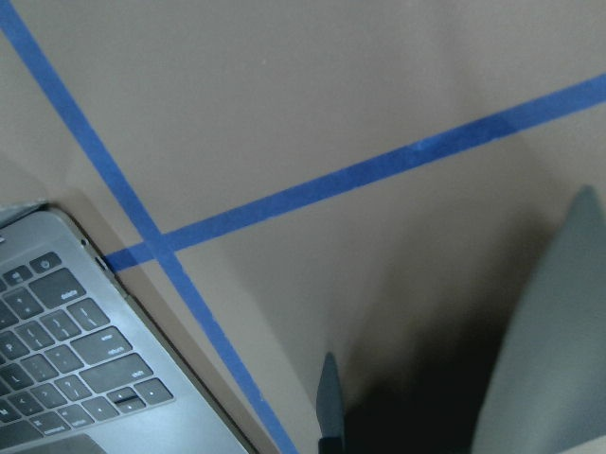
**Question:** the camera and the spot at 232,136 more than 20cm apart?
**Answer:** No

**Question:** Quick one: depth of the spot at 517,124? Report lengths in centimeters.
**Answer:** 16cm

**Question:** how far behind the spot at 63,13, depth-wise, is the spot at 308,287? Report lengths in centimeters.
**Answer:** 4cm

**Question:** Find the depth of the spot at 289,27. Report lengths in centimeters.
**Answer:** 15cm

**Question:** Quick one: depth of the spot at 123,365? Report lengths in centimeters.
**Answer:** 23cm

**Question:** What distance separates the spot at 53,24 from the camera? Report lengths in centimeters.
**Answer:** 16cm

